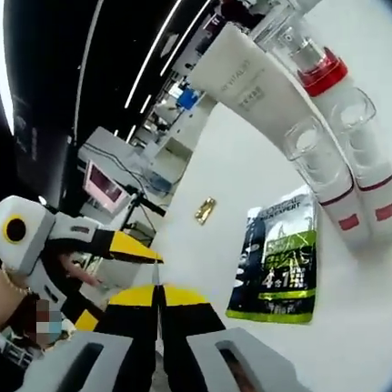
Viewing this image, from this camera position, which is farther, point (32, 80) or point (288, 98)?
point (32, 80)

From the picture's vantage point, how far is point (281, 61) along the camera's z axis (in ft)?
0.321

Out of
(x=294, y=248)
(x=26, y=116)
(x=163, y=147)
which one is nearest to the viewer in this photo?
(x=294, y=248)

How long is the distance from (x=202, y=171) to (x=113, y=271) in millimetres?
1546

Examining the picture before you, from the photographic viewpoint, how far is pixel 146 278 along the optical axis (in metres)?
0.497

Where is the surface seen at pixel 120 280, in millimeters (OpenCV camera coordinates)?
(-728, 857, 1688)

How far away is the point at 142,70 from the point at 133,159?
2.402 metres

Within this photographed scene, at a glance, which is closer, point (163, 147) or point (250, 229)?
point (250, 229)

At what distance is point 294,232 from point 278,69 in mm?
168

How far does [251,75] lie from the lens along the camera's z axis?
0.112 m

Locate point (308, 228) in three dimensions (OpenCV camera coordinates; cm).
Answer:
(12.8, 3.3, 18.7)

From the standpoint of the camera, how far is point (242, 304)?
20.0cm

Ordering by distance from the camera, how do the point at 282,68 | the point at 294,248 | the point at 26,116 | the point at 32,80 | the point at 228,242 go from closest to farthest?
1. the point at 282,68
2. the point at 294,248
3. the point at 228,242
4. the point at 26,116
5. the point at 32,80

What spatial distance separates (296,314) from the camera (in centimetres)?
13.8

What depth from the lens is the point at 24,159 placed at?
2.146ft

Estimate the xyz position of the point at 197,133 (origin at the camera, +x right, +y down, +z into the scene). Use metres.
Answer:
(0.050, -0.948, 2.820)

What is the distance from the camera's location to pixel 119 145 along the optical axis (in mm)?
4249

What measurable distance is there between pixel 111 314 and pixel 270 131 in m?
0.159

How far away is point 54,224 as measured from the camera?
168 millimetres

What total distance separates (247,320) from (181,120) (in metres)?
3.140

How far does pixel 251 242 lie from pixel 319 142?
19.8 cm

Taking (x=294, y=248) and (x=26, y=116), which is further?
(x=26, y=116)

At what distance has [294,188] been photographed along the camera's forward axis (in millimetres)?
241
